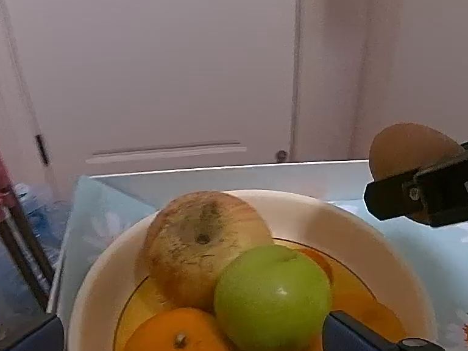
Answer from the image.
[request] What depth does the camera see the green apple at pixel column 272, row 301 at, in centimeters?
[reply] 18.6
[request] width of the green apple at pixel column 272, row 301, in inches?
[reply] 2.0
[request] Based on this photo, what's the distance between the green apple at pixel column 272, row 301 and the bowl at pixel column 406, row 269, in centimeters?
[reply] 11.2
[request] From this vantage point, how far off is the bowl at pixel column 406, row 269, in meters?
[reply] 0.248
